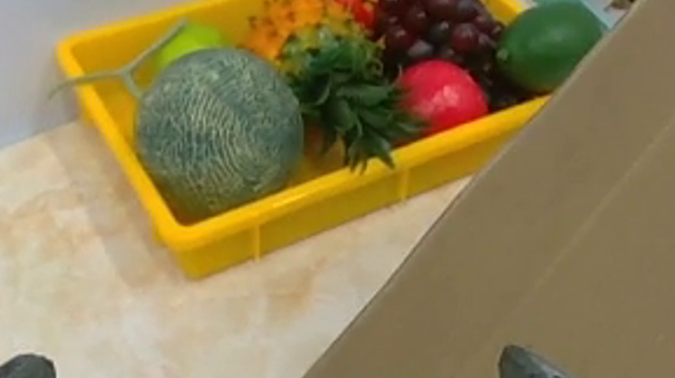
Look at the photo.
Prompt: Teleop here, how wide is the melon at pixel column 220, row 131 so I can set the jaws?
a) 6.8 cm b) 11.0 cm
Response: b) 11.0 cm

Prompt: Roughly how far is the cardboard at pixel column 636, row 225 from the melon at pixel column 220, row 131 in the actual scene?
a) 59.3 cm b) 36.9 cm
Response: b) 36.9 cm

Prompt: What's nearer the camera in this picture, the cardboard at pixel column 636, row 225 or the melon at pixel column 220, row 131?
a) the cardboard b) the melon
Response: a) the cardboard

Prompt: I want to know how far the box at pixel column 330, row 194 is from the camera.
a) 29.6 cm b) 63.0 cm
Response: b) 63.0 cm

